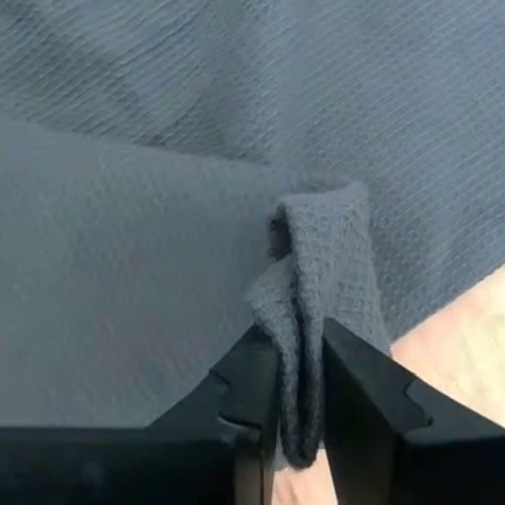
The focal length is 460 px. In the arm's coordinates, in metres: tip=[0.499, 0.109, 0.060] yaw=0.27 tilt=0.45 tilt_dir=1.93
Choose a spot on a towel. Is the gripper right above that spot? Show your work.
Towel: at (317, 267)
Going straight down, the gripper lands at: (291, 322)
Offset right in the image ≈ 0.005 m
Offset up in the image ≈ 0.016 m
Image right, in the arm's axes = (cos(yaw), sin(yaw)) = (cos(0.27), sin(0.27)) = (0.964, 0.267)
Image up, in the arm's axes = (-sin(yaw), cos(yaw)) = (-0.267, 0.964)
Move = offset right × image right + offset up × image up = 0.005 × (0.964, 0.267) + 0.016 × (-0.267, 0.964) = (0.001, 0.017) m
Goal = tip + move = (0.499, 0.109) + (0.001, 0.017) = (0.500, 0.126) m
Length of the move = √(0.001² + 0.017²) = 0.017 m
Lined up (within 0.02 m)? 0.017 < 0.02, so yes
